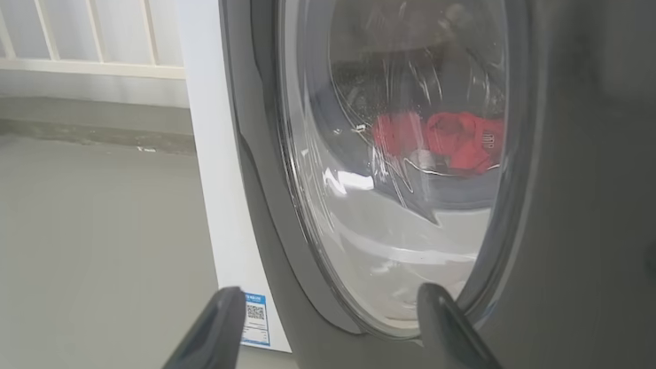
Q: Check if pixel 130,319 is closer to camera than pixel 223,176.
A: no
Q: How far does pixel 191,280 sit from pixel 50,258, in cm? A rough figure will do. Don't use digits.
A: twenty-nine centimetres
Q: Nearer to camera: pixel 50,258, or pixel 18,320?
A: pixel 18,320
